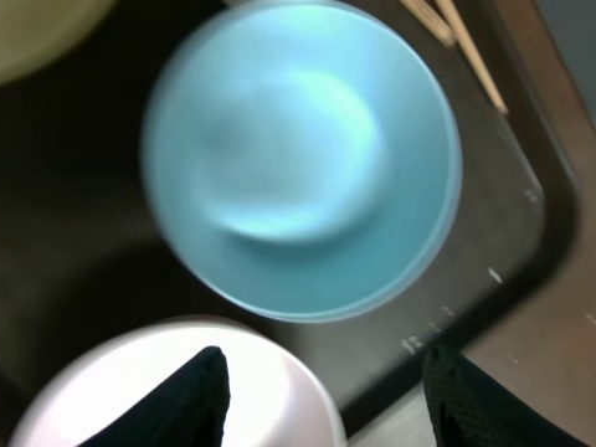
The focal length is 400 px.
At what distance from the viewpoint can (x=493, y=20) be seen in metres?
0.209

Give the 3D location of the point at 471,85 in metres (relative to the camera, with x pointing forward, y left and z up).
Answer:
(0.209, -0.092, 0.074)

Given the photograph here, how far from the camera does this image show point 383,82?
16.8 cm

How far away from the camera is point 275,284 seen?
176mm

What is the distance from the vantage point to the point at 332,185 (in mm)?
199

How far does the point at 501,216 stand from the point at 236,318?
0.503ft

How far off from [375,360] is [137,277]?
0.417 ft

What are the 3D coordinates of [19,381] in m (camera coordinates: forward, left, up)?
(0.184, 0.123, -0.070)

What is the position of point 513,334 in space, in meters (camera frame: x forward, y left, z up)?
(0.230, -0.127, -0.066)

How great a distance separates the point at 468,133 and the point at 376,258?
3.59 inches

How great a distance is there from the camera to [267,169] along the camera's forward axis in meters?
0.193

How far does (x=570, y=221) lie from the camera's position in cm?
21.8

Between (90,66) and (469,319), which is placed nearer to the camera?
(90,66)

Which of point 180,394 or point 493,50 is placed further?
point 493,50

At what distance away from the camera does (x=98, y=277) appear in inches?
7.31

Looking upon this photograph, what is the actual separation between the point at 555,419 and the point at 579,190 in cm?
14.3

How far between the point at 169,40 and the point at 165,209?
0.278 ft

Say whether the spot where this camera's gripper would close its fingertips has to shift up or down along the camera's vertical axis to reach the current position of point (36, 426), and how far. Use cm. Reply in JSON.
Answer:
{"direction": "down", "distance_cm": 3.5}

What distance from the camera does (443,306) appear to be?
217 millimetres

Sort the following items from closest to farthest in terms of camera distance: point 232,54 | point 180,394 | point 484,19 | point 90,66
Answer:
point 180,394 → point 232,54 → point 90,66 → point 484,19

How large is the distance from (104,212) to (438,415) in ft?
0.524

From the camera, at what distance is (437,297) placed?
0.216m

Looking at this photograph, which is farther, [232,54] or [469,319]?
[469,319]

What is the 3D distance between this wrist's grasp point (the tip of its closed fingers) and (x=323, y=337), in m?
0.115

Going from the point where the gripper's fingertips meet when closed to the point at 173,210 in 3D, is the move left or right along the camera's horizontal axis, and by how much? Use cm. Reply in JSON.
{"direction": "left", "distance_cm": 5.1}

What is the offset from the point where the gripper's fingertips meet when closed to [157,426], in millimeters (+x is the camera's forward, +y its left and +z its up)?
(-34, 26, 4)

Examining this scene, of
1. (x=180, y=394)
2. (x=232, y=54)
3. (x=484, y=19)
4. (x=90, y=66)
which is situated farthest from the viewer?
(x=484, y=19)
